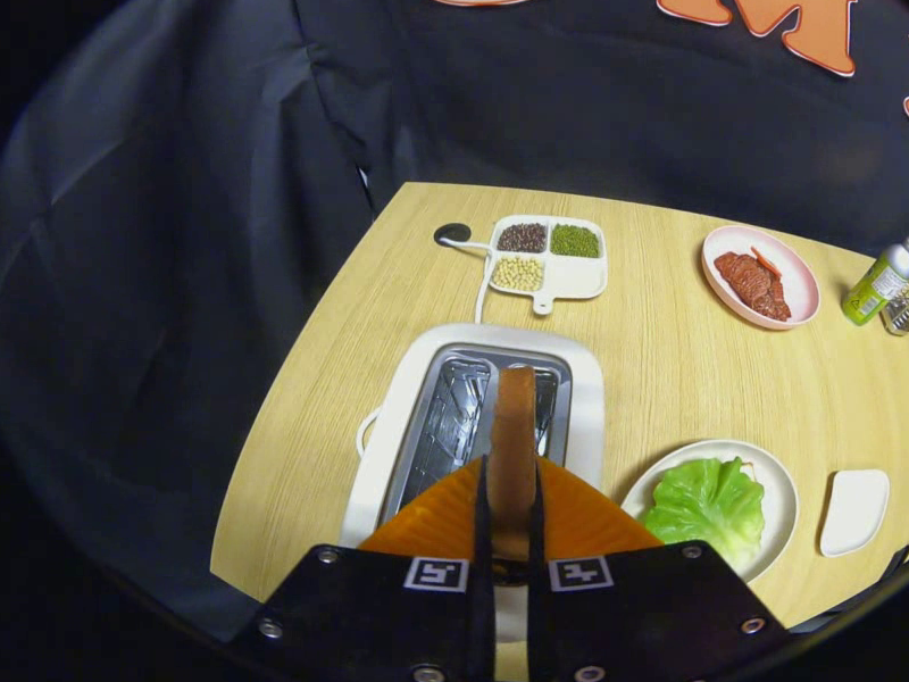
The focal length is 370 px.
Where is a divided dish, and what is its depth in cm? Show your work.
Location: (575, 277)
Edge pixels: (491, 262), (606, 268)
Apparent span = sqrt((606 - 491)**2 + (268 - 262)**2) = 115 px
Physical span ~ 14.7 cm
Depth = focal length * physical span / apparent span = 370 * 14.7 / 115 = 47.3 cm
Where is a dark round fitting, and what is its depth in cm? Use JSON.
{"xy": [452, 233], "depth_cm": 52.5}
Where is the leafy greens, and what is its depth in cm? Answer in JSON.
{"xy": [708, 505], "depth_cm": 23.7}
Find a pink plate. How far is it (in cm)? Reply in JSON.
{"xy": [797, 277], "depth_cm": 46.1}
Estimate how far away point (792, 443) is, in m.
0.301
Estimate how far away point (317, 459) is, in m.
0.309
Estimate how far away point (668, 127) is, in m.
0.533
